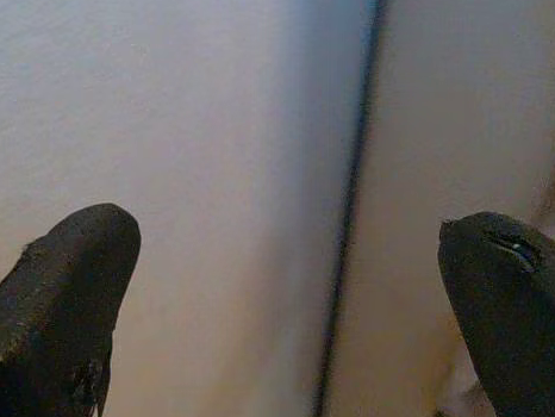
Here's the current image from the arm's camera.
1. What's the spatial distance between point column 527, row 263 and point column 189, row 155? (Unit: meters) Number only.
0.175
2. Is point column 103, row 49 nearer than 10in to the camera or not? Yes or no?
Yes
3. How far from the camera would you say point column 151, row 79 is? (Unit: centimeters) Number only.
18.7
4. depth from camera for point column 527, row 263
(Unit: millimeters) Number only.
76
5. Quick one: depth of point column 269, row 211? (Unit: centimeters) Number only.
32.4
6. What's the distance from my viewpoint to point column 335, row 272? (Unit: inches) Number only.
19.3
